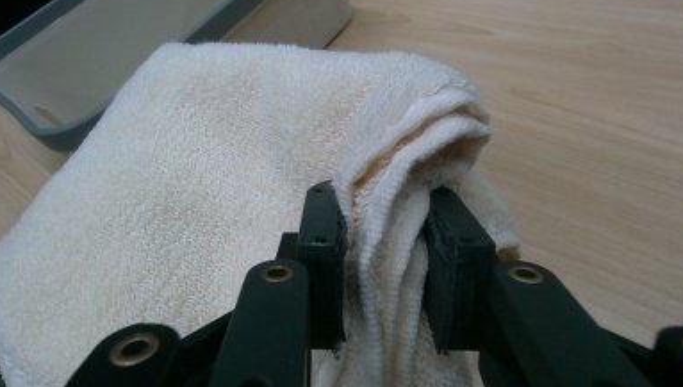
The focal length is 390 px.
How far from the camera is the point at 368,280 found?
7.5 centimetres

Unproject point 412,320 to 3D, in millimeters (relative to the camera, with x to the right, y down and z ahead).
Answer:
(14, 25, 78)

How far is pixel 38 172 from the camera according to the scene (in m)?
0.341

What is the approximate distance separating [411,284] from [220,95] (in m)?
0.079

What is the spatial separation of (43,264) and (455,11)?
1.042 ft

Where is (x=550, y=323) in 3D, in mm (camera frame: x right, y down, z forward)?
(30, 19, 56)

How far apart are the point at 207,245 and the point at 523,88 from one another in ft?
0.747

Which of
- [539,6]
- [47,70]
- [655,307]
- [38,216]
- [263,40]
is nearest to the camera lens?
[38,216]

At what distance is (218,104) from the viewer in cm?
11.6

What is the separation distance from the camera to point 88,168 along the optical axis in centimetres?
12.2

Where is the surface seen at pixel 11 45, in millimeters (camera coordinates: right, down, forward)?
(-263, -118, 307)

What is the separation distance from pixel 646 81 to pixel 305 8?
0.228m

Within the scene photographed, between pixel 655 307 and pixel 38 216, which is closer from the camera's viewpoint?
pixel 38 216

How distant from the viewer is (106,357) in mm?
48

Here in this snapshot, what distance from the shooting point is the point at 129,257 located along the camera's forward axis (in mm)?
99

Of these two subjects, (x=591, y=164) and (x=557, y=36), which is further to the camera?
(x=557, y=36)

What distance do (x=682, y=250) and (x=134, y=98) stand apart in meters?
0.234

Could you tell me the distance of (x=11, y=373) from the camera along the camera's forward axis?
0.098 meters

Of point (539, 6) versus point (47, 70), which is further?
point (47, 70)

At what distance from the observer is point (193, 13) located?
403mm

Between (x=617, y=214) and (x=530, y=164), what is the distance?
48 mm

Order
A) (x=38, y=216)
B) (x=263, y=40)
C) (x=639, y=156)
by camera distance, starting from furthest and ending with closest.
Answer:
1. (x=263, y=40)
2. (x=639, y=156)
3. (x=38, y=216)

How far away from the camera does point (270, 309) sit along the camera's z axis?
58mm
